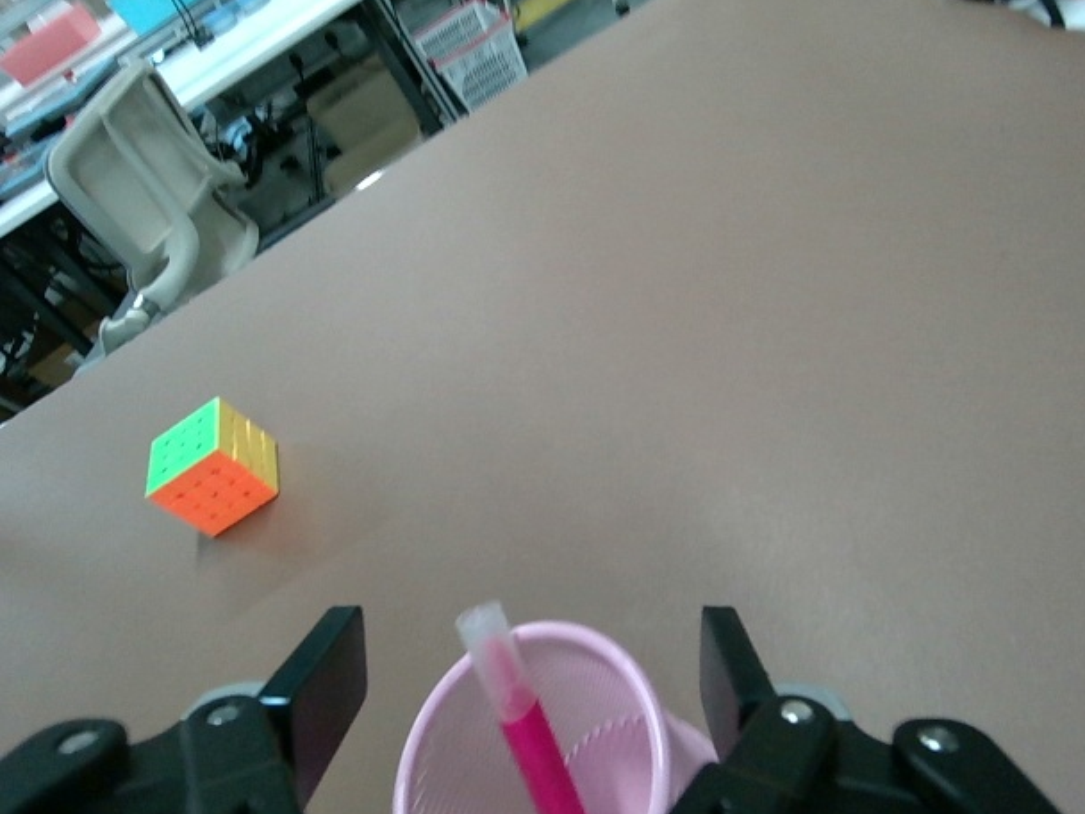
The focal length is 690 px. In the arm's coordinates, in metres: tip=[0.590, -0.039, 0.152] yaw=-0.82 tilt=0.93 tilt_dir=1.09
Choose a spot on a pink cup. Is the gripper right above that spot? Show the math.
Pink cup: at (632, 757)
Where the gripper would land: (709, 807)
Gap right in the picture ≈ -0.028 m
Gap up in the picture ≈ 0.020 m
Picture right, in the arm's axes = (cos(yaw), sin(yaw)) = (cos(-0.82), sin(-0.82)) = (0.682, -0.731)
Picture up, in the arm's axes = (-sin(yaw), cos(yaw)) = (0.731, 0.682)
Move = gap right × picture right + gap up × picture up = -0.028 × (0.682, -0.731) + 0.020 × (0.731, 0.682) = (-0.004, 0.034) m
Target = tip + move = (0.590, -0.039) + (-0.004, 0.034) = (0.586, -0.005) m
Distance to move = √((-0.004)² + 0.034²) = 0.034 m
Lined up (within 0.02 m)? 0.034 ≥ 0.02, so no
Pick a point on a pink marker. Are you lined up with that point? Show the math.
Pink marker: at (486, 632)
Where the gripper would land: (709, 807)
Gap right in the picture ≈ -0.036 m
Gap up in the picture ≈ 0.030 m
Picture right, in the arm's axes = (cos(yaw), sin(yaw)) = (cos(-0.82), sin(-0.82)) = (0.682, -0.731)
Picture up, in the arm's axes = (-sin(yaw), cos(yaw)) = (0.731, 0.682)
Move = gap right × picture right + gap up × picture up = -0.036 × (0.682, -0.731) + 0.030 × (0.731, 0.682) = (-0.003, 0.047) m
Target = tip + move = (0.590, -0.039) + (-0.003, 0.047) = (0.587, 0.008) m
Distance to move = √((-0.003)² + 0.047²) = 0.047 m
Lined up (within 0.02 m)? 0.047 ≥ 0.02, so no
